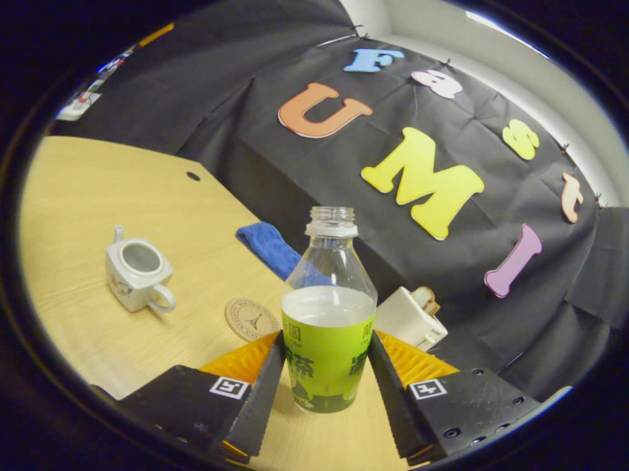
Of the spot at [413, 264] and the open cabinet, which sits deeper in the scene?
not in this picture

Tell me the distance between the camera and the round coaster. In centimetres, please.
approx. 29.0 cm

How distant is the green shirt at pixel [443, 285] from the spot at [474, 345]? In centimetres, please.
no green shirt visible

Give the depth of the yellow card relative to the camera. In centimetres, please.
not in the image

